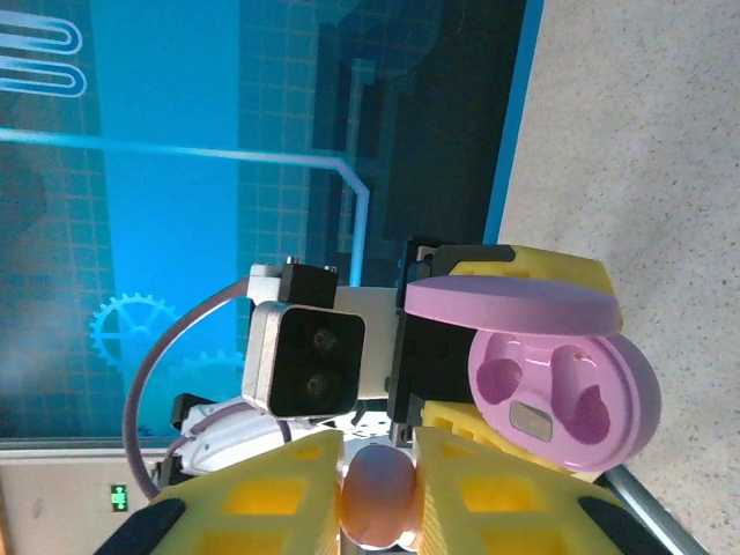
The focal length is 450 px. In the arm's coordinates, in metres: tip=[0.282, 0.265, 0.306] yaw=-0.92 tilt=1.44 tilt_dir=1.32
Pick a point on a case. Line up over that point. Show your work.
Case: pixel (567, 399)
Going straight down, the gripper lands at: (631, 451)
Error right in the picture ≈ -0.014 m
Error up in the picture ≈ 0.015 m
Picture right, in the arm's axes = (cos(yaw), sin(yaw)) = (cos(-0.92), sin(-0.92)) = (0.606, -0.796)
Picture up, in the arm's axes = (-sin(yaw), cos(yaw)) = (0.796, 0.606)
Move = error right * picture right + error up * picture up = -0.014 * (0.606, -0.796) + 0.015 * (0.796, 0.606) = (0.003, 0.020) m
Goal = tip + move = (0.282, 0.265) + (0.003, 0.020) = (0.285, 0.285) m
Length of the move = sqrt(0.003^2 + 0.020^2) = 0.02022 m
Lined up before the move (within 0.02 m)? 0.02022 >= 0.02, so no
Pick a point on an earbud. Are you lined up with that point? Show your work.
Earbud: pixel (379, 497)
Going straight down, the gripper lands at: (631, 451)
Error right in the picture ≈ 0.010 m (measured in the arm's xy plane; from this camera angle, the point appears left of the landing spot)
Error up in the picture ≈ -0.009 m
Picture right, in the arm's axes = (cos(yaw), sin(yaw)) = (cos(-0.92), sin(-0.92)) = (0.606, -0.796)
Picture up, in the arm's axes = (-sin(yaw), cos(yaw)) = (0.796, 0.606)
Move = error right * picture right + error up * picture up = 0.010 * (0.606, -0.796) + (-0.009) * (0.796, 0.606) = (-0.001, -0.013) m
Goal = tip + move = (0.282, 0.265) + (-0.001, -0.013) = (0.281, 0.252) m
Length of the move = sqrt((-0.001)^2 + (-0.013)^2) = 0.013 m
Lined up (within 0.02 m)? 0.013 < 0.02, so yes
